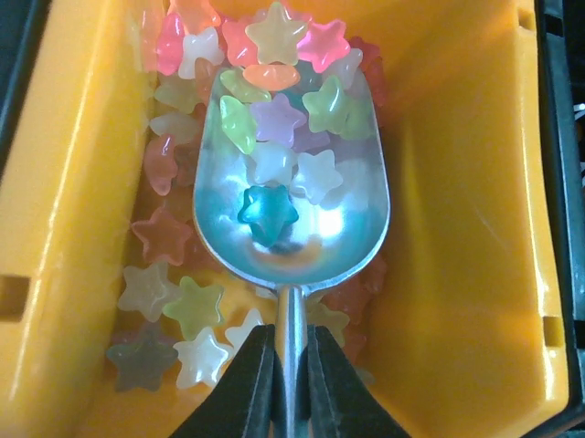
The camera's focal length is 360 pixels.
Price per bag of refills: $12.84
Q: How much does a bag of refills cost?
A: A bag of refills costs $12.84.
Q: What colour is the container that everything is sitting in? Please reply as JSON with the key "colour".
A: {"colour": "yellow"}
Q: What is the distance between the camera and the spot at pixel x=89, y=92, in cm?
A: Roughly 6.6 centimetres.
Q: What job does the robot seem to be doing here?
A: Scooping up small star-shaped pieces
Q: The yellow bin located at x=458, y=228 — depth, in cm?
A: 10.5 centimetres or so.
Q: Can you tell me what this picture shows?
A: A gripper holds a metal scoop carrying translucent, star-shaped pieces in various colours, above more of them in a yellow bin.
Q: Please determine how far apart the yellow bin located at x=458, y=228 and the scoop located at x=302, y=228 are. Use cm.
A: Straight line: 4.7 centimetres.
